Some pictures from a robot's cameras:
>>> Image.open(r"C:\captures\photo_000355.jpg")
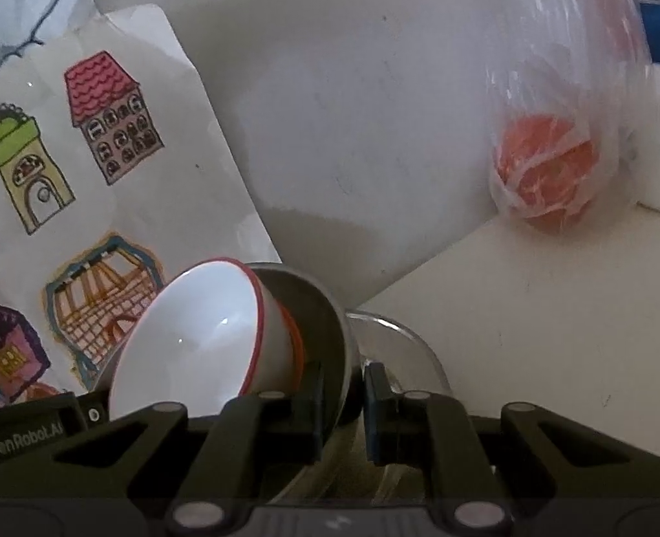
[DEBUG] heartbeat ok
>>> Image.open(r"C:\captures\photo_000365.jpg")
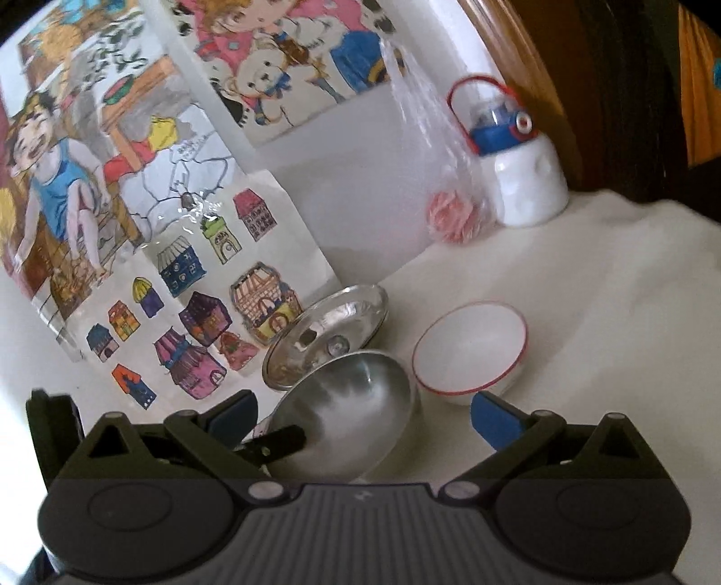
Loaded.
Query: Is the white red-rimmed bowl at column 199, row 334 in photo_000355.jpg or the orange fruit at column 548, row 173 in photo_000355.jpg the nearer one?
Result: white red-rimmed bowl
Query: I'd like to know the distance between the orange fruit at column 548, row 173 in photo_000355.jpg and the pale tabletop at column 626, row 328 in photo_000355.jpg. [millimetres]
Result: 99
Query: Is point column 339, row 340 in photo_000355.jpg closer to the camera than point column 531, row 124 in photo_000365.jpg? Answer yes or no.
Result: Yes.
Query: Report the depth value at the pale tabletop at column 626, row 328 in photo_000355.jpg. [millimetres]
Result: 209
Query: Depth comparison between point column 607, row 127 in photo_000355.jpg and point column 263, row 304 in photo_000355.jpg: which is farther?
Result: point column 607, row 127 in photo_000355.jpg
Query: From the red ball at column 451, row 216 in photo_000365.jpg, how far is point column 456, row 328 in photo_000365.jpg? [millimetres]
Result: 187
